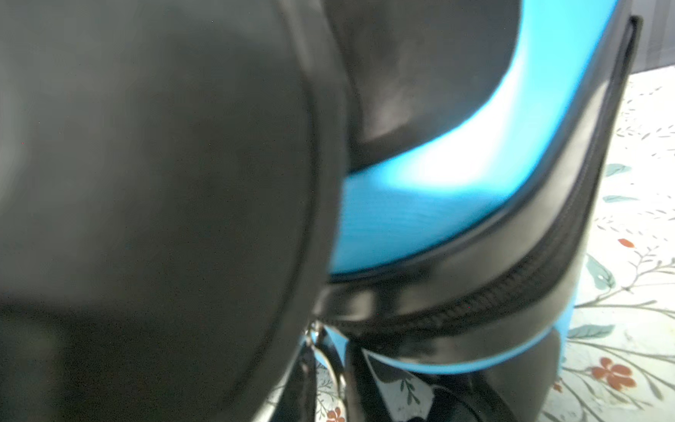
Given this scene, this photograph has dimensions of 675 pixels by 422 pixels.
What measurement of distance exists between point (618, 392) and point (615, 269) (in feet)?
0.260

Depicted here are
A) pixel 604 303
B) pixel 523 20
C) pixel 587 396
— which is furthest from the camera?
pixel 604 303

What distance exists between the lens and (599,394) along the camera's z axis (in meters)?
0.140

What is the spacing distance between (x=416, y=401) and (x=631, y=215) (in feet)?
0.695

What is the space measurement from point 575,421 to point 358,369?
0.142 meters

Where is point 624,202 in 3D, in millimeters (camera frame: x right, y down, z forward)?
(232, -6, 213)

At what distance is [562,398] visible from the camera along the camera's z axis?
144 millimetres

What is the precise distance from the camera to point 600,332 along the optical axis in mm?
159

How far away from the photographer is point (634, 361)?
5.67 inches

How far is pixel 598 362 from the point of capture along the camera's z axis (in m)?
0.149

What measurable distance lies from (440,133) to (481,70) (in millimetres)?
15

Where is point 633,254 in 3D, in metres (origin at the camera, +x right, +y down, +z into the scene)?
(0.204, 0.028, 0.182)

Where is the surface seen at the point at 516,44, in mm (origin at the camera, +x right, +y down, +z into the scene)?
(37, -33, 54)

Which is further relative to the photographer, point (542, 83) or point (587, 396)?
point (587, 396)

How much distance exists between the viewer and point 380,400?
0.068 m

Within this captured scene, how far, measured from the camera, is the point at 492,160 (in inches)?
2.36

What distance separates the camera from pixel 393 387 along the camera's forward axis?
181mm

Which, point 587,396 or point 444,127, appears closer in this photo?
point 444,127

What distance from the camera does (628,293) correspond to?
0.167 metres

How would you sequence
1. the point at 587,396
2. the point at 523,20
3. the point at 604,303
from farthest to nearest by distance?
the point at 604,303
the point at 587,396
the point at 523,20

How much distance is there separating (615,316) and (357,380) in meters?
0.186

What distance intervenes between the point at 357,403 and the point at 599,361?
6.56 inches

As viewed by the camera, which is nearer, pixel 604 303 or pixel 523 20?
pixel 523 20
